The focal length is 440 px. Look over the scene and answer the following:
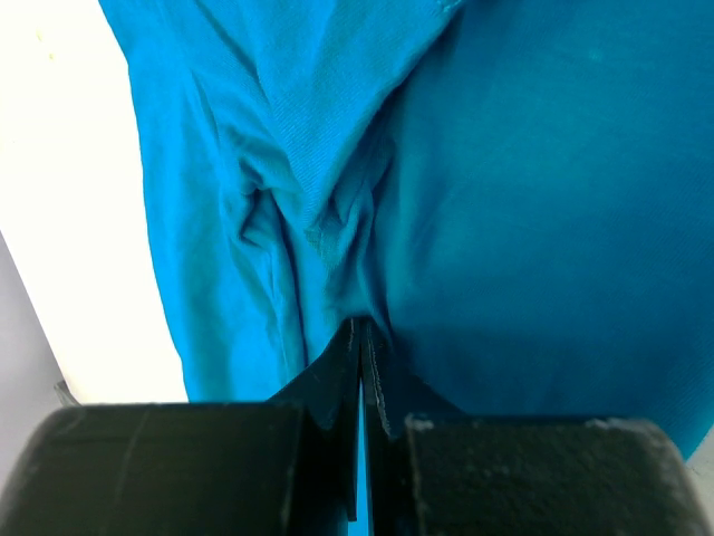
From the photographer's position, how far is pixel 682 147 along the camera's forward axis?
7.9cm

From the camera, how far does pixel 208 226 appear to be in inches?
6.81

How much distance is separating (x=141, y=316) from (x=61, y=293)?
18.4cm

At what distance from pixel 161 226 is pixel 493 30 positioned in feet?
0.533

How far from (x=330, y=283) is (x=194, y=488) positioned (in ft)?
0.353

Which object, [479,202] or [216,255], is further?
[216,255]

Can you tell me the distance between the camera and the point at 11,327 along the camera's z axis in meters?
0.566

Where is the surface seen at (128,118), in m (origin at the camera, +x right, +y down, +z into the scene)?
(-0.109, -0.072, 0.200)

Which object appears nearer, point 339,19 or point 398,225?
point 339,19

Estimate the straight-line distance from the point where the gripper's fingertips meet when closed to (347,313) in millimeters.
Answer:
10

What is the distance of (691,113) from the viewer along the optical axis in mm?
76

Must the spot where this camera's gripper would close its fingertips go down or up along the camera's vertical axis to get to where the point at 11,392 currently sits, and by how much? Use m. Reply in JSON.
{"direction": "down", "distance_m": 0.145}

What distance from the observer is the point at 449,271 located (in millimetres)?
117

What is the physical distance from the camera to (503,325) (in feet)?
0.373

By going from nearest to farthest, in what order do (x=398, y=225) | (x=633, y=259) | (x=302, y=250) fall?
1. (x=633, y=259)
2. (x=398, y=225)
3. (x=302, y=250)

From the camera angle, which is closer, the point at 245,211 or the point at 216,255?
the point at 245,211

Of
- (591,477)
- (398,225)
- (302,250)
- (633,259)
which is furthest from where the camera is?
(302,250)

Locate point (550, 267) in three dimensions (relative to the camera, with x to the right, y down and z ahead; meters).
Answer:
(0.043, -0.002, 0.101)

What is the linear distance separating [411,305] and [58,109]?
24.5 centimetres

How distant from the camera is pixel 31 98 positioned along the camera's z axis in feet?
0.870

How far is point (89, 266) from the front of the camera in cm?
32.6

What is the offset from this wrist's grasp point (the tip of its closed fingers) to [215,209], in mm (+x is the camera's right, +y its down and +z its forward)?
(-56, -43, 18)

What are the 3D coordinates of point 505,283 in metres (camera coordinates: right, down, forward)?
(0.035, 0.002, 0.109)

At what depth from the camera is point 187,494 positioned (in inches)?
1.17

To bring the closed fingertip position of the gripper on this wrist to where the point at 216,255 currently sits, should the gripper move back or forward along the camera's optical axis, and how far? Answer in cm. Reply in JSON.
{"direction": "forward", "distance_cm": 2.7}

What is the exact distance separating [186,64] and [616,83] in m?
0.131

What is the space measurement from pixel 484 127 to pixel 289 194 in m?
0.066
